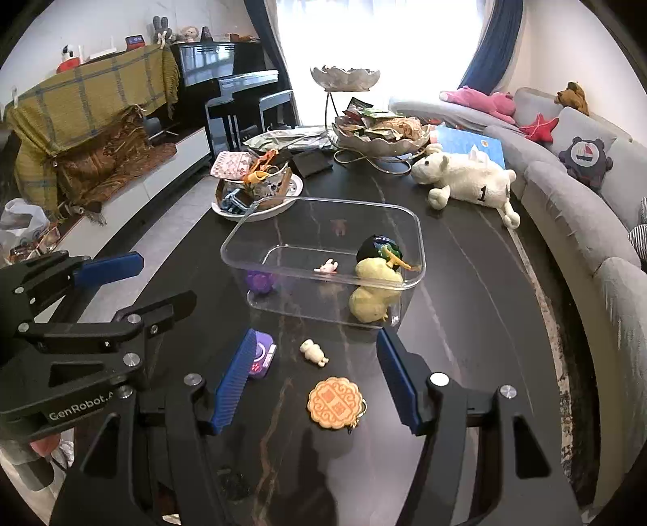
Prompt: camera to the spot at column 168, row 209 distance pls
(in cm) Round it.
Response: About 141 centimetres.

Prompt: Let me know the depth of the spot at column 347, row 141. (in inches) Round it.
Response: About 23 inches.

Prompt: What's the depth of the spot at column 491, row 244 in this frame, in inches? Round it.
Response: About 16 inches.

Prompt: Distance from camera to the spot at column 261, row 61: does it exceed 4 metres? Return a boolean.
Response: False

